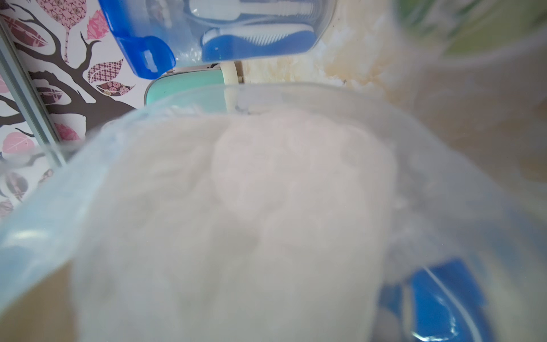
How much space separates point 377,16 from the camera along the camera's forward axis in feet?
0.383

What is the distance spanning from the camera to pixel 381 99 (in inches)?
4.93

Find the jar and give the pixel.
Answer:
(236,207)

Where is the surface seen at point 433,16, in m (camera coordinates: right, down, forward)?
(0.081, -0.066, 0.092)

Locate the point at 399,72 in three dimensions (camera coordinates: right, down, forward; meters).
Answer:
(0.078, -0.050, 0.112)

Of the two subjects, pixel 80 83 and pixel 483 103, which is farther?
pixel 80 83

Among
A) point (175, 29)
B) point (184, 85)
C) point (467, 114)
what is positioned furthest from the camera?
point (184, 85)

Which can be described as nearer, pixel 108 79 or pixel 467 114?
pixel 467 114

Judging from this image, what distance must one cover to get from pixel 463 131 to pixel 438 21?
5.0cm

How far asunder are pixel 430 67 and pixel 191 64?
0.145 m

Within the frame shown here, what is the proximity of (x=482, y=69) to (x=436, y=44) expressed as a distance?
0.023 meters

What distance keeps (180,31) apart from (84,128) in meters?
0.554

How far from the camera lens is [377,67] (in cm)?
12.3

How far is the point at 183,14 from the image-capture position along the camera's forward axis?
0.371ft

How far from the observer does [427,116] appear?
0.339ft

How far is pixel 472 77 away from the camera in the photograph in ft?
0.277

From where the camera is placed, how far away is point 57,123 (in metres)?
0.470

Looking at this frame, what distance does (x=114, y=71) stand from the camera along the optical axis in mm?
478
